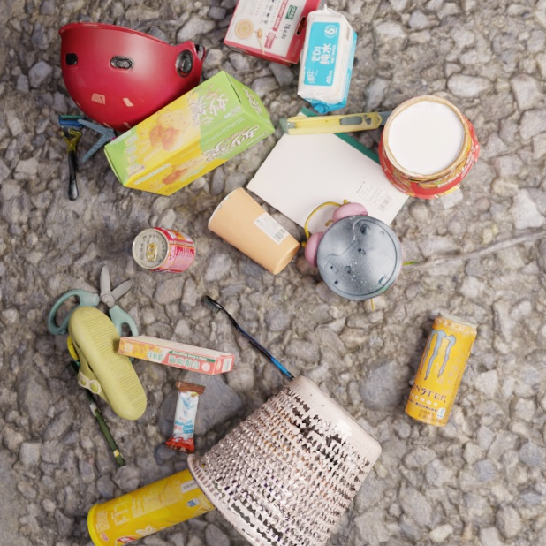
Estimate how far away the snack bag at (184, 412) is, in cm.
122.4
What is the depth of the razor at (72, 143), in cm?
132.5
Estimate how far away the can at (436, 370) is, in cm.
109.2
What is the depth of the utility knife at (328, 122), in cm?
117.8
